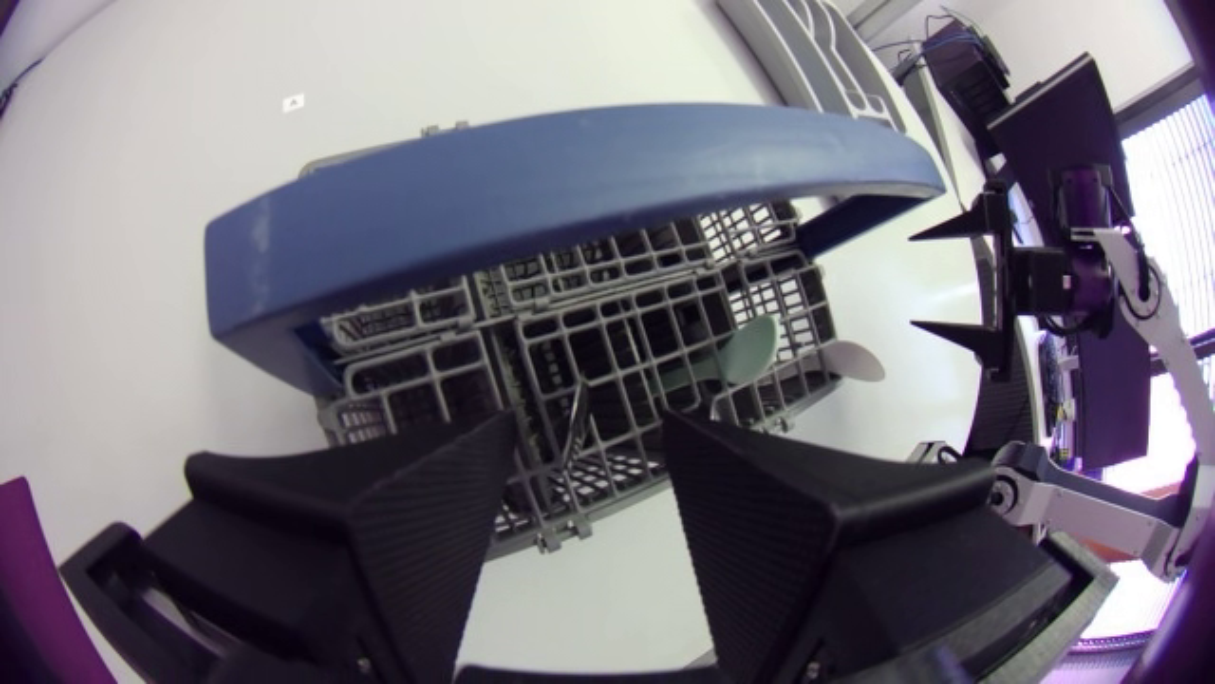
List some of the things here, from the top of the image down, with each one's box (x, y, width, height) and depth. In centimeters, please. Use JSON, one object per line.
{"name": "gray dishwasher cutlery basket", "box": [207, 104, 735, 453], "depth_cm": 14.8}
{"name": "green spoon", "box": [649, 315, 129, 78], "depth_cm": 15.6}
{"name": "white spoon", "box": [803, 340, 82, 42], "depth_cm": 17.7}
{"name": "metal utensil", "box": [560, 380, 30, 91], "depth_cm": 13.9}

